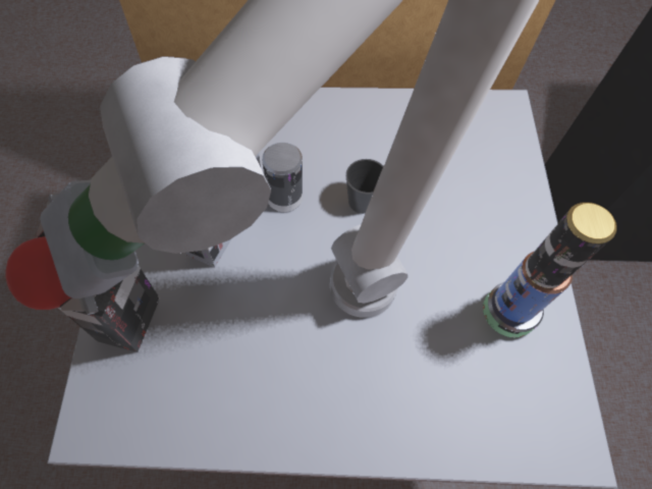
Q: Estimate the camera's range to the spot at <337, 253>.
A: ~0.783m
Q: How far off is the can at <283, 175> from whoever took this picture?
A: ~0.833m
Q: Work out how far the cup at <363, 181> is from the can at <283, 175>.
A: ~0.172m
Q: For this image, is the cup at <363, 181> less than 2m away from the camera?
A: yes
